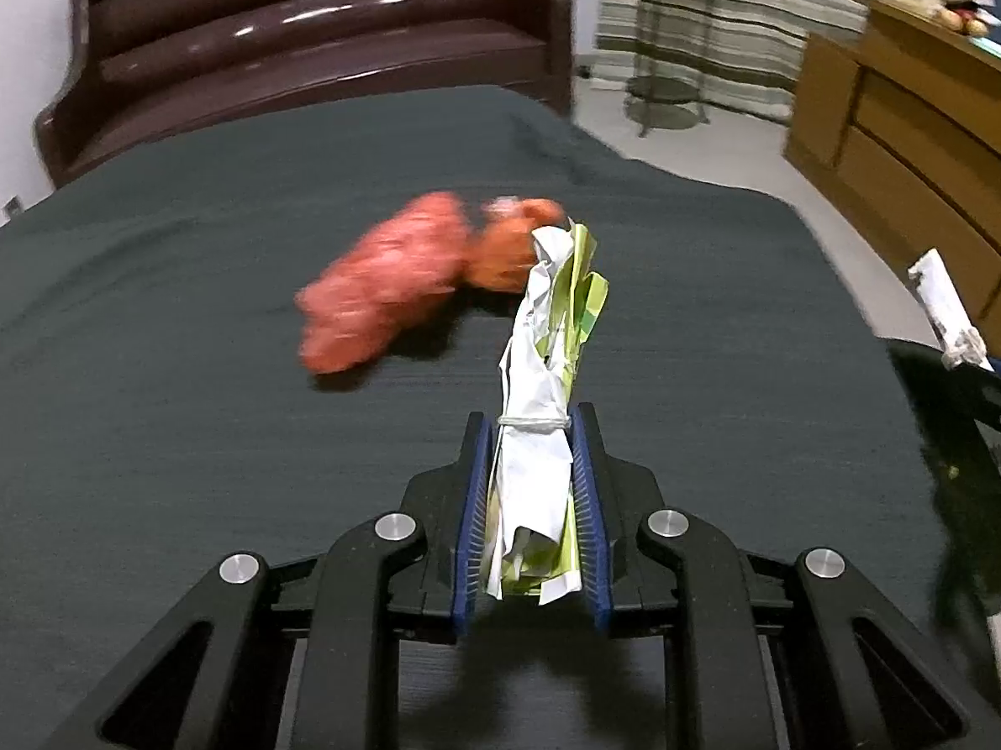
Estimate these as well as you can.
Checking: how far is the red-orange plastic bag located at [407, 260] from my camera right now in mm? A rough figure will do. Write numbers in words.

one hundred eighty-nine millimetres

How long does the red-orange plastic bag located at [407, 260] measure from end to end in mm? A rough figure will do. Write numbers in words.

seventy-nine millimetres

